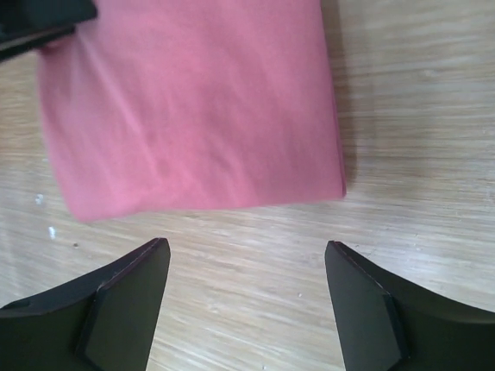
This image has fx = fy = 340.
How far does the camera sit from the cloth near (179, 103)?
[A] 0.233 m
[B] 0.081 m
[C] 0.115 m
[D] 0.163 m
[A]

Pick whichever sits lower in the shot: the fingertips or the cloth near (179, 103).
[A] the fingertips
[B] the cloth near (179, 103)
[A]

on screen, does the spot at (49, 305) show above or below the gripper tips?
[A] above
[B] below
[B]

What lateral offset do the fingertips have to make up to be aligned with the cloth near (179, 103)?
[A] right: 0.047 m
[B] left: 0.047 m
[B]

